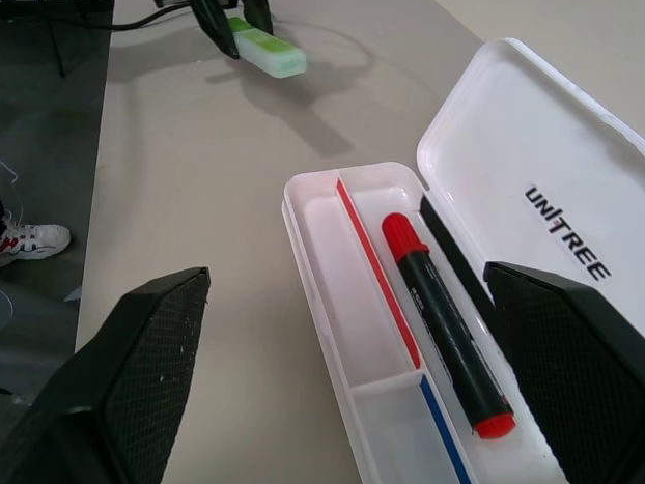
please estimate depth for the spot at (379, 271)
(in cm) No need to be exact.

about 23 centimeters

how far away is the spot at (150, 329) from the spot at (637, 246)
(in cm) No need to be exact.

about 19 centimeters

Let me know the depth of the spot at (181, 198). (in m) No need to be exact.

about 0.27 meters

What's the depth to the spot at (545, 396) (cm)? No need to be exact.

about 8 centimeters

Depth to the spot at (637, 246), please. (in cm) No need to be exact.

about 17 centimeters

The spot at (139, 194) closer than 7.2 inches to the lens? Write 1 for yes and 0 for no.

0

